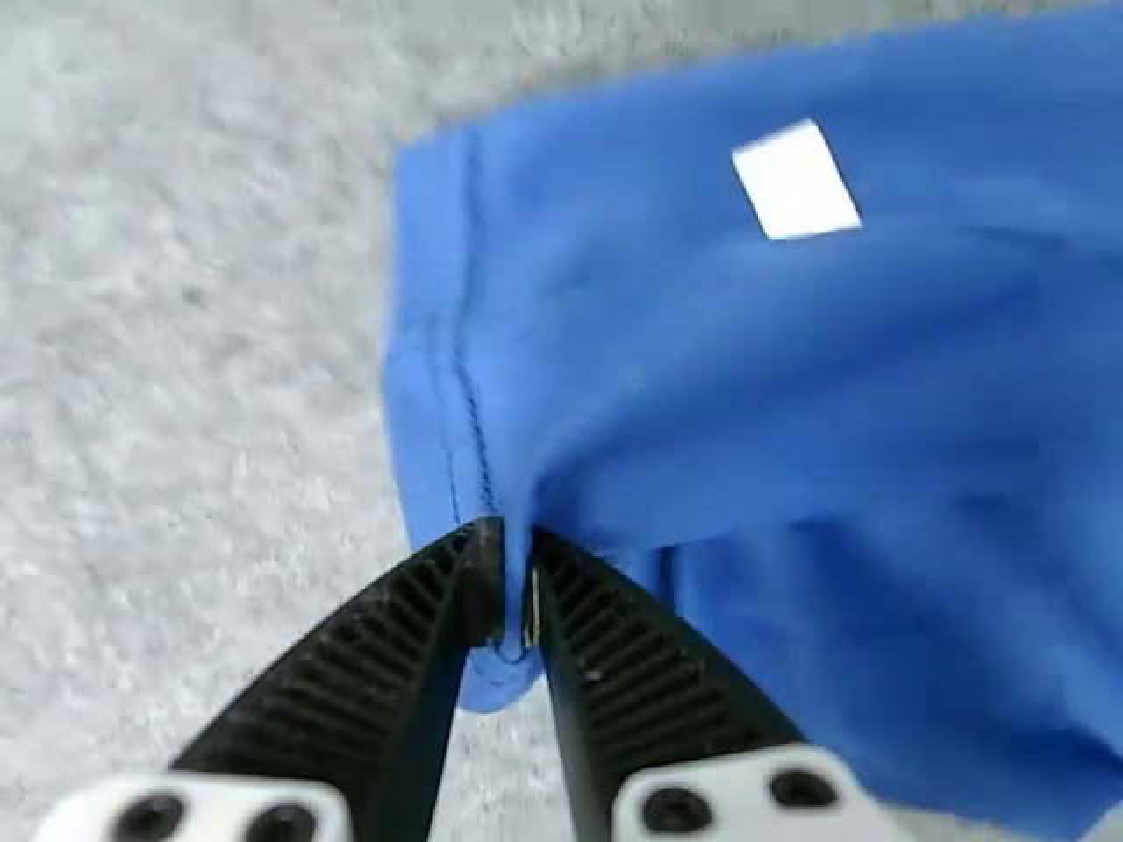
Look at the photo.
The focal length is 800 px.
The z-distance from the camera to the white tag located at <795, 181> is 0.16 m.
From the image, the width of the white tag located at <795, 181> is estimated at 0.02 m.
